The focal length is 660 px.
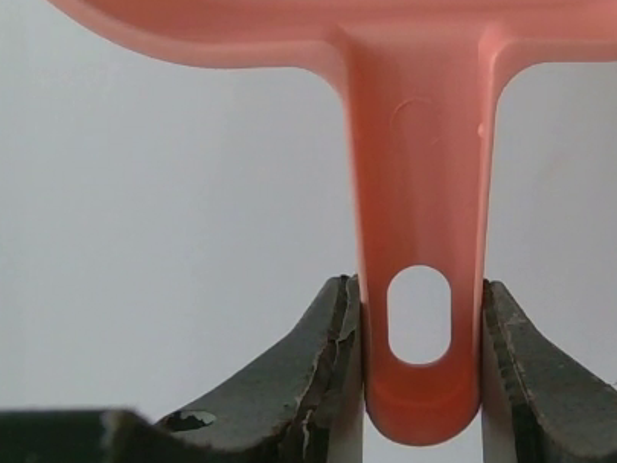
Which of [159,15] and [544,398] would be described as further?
[159,15]

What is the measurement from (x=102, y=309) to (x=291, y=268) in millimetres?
123

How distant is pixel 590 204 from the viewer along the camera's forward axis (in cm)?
37.4

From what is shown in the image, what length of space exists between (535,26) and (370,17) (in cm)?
2.9

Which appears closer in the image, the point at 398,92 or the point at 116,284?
the point at 398,92

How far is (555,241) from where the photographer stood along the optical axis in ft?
1.27

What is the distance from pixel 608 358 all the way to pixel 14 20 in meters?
0.41

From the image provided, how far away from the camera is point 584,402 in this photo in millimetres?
75

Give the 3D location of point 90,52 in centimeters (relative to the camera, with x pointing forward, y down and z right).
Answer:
(39.8, -10.1, -11.9)

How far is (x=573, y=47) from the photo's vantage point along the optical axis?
0.342 feet

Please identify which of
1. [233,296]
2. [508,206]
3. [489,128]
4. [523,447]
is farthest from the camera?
[233,296]

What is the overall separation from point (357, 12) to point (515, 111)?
10.79 inches

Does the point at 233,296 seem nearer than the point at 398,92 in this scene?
No

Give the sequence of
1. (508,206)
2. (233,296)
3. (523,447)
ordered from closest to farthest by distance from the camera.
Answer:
(523,447)
(508,206)
(233,296)

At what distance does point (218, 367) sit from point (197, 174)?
125 millimetres

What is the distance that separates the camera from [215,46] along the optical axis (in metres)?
0.12

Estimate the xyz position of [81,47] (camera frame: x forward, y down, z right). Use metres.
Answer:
(0.399, -0.103, -0.124)

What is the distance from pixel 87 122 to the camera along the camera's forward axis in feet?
1.35

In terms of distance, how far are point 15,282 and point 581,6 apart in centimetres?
41.0

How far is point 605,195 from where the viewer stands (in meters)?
0.37

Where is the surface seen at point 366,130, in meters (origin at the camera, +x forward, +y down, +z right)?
(0.116, -0.018, 0.010)

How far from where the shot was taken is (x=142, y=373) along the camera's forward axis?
1.480ft

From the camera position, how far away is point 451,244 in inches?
4.76
